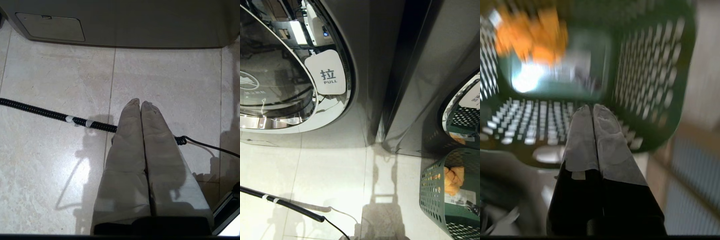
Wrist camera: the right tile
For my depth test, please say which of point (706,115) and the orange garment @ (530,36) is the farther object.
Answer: Point (706,115)
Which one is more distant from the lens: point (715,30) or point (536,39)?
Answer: Point (715,30)
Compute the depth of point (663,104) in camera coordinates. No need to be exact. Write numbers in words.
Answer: Four hundred thirty-nine millimetres
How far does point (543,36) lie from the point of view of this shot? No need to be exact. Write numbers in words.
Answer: Five hundred three millimetres
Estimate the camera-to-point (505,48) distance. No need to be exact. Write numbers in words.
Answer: Five hundred three millimetres
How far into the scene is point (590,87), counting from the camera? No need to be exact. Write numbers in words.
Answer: Six hundred thirty-eight millimetres
